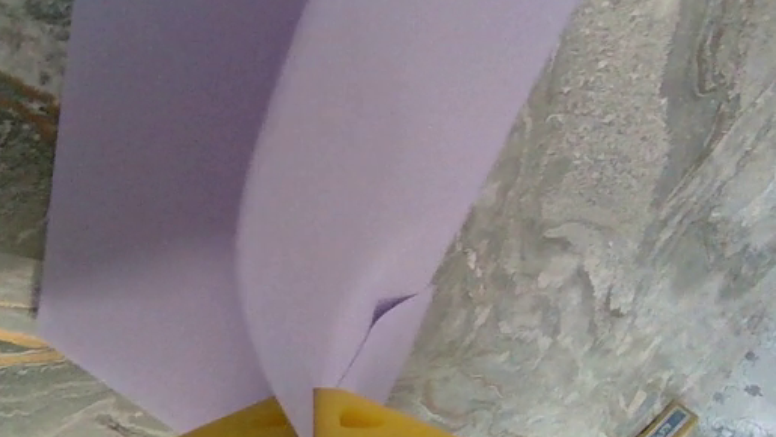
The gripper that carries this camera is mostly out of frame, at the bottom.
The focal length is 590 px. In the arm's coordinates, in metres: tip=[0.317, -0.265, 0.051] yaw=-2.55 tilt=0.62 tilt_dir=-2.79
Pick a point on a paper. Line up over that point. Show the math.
Paper: at (318, 26)
Where the gripper would land: (216, 308)
Offset right in the picture: about 0.023 m
Offset up in the picture: about 0.051 m
Picture right, in the arm's axes = (cos(yaw), sin(yaw)) = (cos(-2.55), sin(-2.55)) = (-0.830, -0.558)
Picture up, in the arm's axes = (-sin(yaw), cos(yaw)) = (0.558, -0.830)
Move = offset right * picture right + offset up * picture up = 0.023 * (-0.830, -0.558) + 0.051 * (0.558, -0.830) = (0.009, -0.055) m
Goal = tip + move = (0.317, -0.265) + (0.009, -0.055) = (0.326, -0.320) m
Distance to move = sqrt(0.009^2 + (-0.055)^2) = 0.056 m
Lined up before moving (within 0.02 m)? 0.056 >= 0.02, so no
